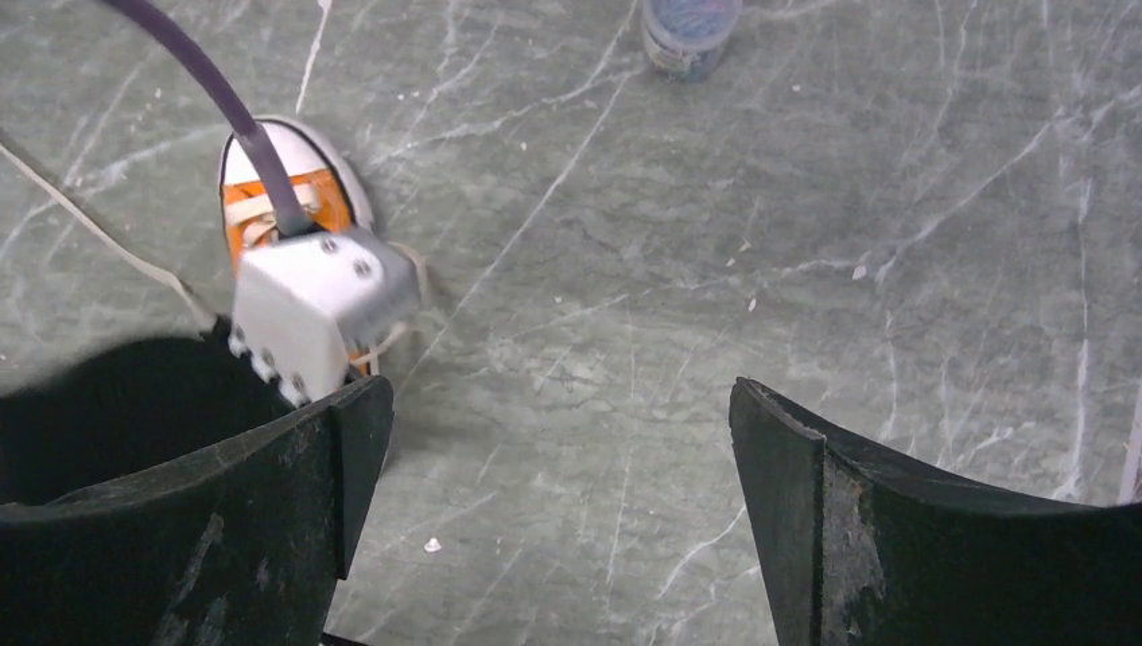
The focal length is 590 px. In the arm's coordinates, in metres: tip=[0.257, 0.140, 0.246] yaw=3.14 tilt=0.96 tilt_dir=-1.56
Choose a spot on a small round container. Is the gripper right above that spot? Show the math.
Small round container: pixel (687, 26)
Going straight down, the gripper lands at: (581, 381)
Gap right in the image ≈ 0.067 m
Gap up in the image ≈ 0.216 m
Image right, in the arm's axes = (cos(yaw), sin(yaw)) = (cos(3.14), sin(3.14)) = (-1.000, 0.002)
Image up, in the arm's axes = (-sin(yaw), cos(yaw)) = (-0.002, -1.000)
Move = gap right · image right + gap up · image up = 0.067 · (-1.000, 0.002) + 0.216 · (-0.002, -1.000) = (-0.067, -0.216) m
New position = tip + move = (0.257, 0.140) + (-0.067, -0.216) = (0.190, -0.076) m
Distance to move = √((-0.067)² + (-0.216)²) = 0.226 m
Lined up (within 0.02 m)? 0.226 ≥ 0.02, so no
